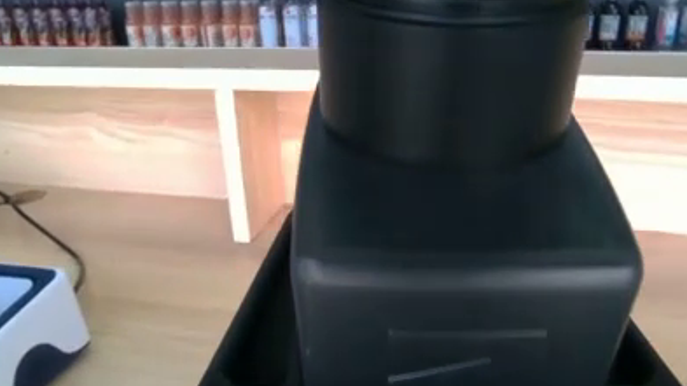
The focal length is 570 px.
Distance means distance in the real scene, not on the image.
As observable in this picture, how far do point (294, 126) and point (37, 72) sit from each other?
0.837 feet

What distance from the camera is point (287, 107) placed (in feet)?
2.06

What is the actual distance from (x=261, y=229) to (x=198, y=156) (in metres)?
0.11

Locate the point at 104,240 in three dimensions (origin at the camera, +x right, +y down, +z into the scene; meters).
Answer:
(-0.233, 0.048, 0.572)

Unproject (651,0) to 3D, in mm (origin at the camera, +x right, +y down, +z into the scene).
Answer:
(938, -584, 1724)

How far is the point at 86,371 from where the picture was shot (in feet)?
1.35

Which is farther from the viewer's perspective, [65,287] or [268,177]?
[268,177]

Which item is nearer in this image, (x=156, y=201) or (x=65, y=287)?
(x=65, y=287)

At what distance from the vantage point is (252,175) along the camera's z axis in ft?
1.91

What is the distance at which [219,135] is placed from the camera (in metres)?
0.60

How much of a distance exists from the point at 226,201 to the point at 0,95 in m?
0.29

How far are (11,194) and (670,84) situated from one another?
69.7 cm

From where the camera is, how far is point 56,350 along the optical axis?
40.4 cm

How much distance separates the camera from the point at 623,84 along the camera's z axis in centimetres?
42.9

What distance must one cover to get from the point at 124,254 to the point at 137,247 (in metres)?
0.01

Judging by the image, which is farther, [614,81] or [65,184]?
[65,184]

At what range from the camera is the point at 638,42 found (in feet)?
5.39

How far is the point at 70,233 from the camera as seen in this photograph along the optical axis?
597 mm

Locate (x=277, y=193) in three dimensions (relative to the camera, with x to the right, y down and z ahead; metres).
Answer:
(-0.071, 0.002, 0.633)

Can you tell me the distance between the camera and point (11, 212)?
0.65 metres

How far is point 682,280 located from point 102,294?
0.50 meters
